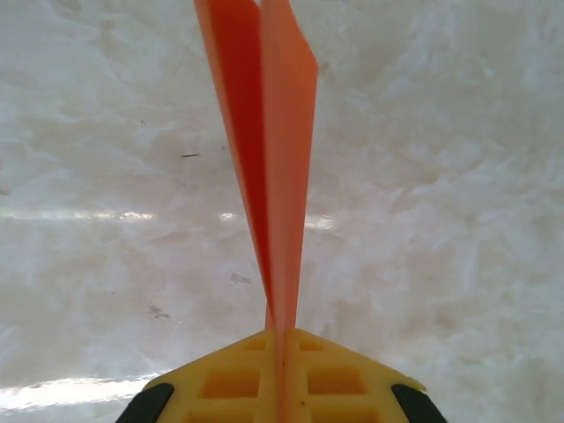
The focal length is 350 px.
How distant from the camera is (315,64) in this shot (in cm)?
23.9

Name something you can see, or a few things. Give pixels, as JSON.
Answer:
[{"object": "plane", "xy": [273, 159]}]

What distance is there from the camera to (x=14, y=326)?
19.1 cm

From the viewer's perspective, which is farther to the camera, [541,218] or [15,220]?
[541,218]

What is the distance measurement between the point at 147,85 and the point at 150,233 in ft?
0.293

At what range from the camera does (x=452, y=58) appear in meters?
0.272

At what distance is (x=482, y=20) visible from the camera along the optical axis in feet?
0.919

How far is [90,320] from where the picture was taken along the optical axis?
0.202m

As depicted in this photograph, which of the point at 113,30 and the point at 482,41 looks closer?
the point at 113,30

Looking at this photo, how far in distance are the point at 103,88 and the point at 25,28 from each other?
0.156 ft

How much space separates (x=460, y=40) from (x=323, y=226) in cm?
18.9

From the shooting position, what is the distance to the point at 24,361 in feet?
0.632

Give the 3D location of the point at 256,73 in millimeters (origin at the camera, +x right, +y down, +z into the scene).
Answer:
(-17, -92, 225)

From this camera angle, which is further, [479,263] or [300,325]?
[479,263]

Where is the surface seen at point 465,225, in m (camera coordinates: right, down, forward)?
(0.149, 0.008, 0.281)

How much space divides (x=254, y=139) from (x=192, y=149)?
40 millimetres

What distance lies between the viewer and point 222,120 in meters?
0.221

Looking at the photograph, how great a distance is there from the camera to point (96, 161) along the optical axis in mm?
200
